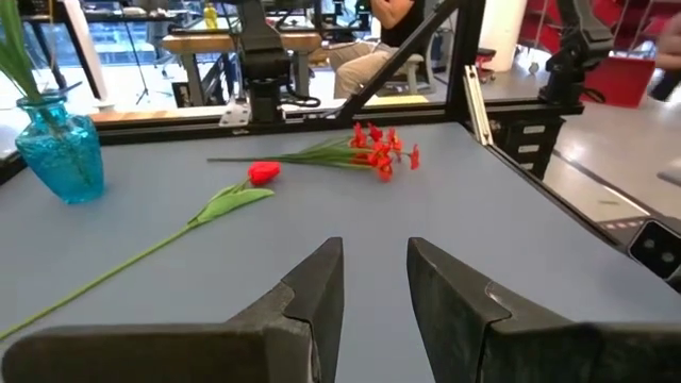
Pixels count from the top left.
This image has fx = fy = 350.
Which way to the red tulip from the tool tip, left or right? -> left
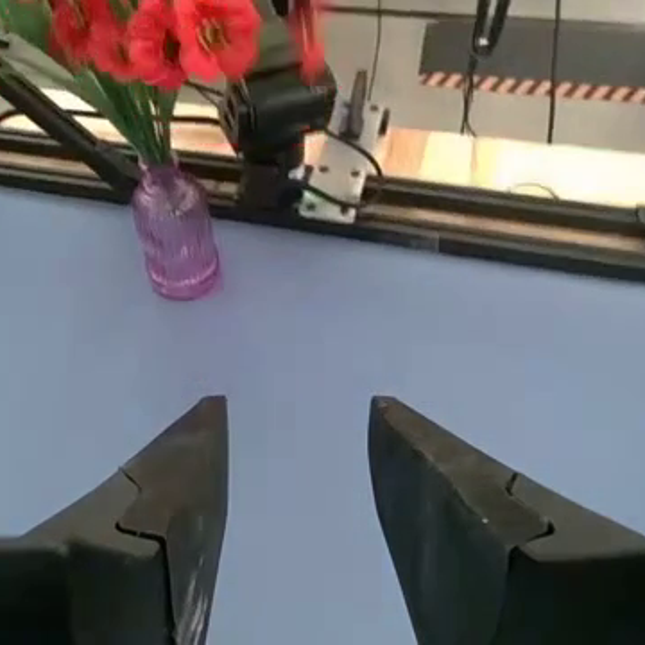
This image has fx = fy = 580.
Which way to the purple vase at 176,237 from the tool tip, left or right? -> left
